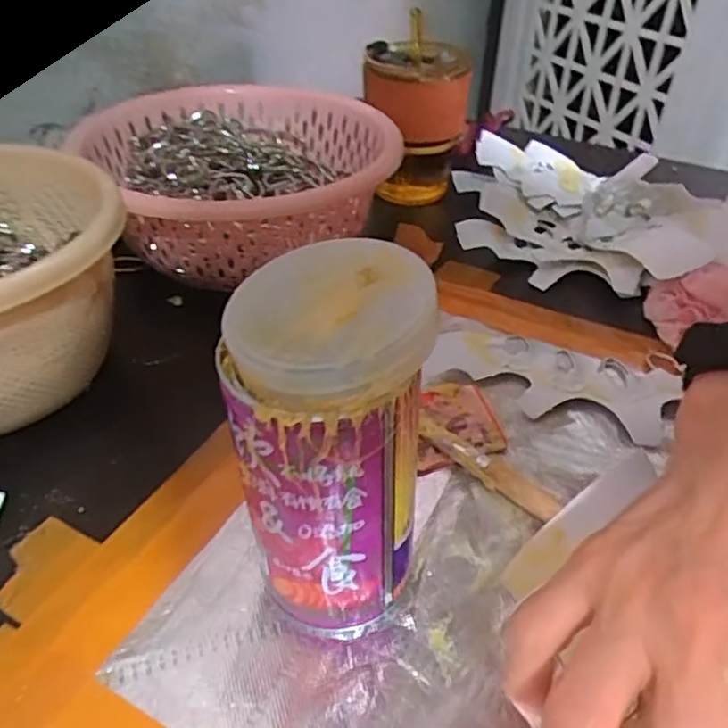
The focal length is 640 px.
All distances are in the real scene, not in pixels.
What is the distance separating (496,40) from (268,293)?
0.940m

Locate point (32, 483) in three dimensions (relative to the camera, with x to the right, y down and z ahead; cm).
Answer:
(-16.3, 5.9, 31.3)

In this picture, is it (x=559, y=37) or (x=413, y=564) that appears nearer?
(x=413, y=564)

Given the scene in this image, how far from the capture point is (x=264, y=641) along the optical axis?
25.3cm

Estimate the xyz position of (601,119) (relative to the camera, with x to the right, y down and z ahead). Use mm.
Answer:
(304, -313, 812)

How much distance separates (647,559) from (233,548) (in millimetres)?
174

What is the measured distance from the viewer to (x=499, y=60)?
3.150 feet

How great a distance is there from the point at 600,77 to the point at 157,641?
807mm

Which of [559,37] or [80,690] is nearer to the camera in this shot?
[80,690]

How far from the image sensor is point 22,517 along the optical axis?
0.976 ft

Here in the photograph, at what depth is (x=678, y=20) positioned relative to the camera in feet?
2.272

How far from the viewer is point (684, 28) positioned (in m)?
0.691

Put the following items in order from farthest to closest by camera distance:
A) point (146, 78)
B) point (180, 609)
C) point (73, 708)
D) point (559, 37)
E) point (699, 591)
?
1. point (559, 37)
2. point (146, 78)
3. point (180, 609)
4. point (73, 708)
5. point (699, 591)

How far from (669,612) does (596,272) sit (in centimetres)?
32.7

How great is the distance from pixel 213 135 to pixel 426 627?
0.422 m

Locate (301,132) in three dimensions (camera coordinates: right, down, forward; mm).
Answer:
(-53, -196, 539)

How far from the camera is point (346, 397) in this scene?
182mm

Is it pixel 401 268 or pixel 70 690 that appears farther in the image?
pixel 70 690

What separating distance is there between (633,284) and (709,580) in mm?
306

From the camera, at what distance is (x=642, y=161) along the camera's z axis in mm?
452

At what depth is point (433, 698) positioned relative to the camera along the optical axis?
0.235m

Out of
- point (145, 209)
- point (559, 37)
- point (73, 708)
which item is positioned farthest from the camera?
point (559, 37)

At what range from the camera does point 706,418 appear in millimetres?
234
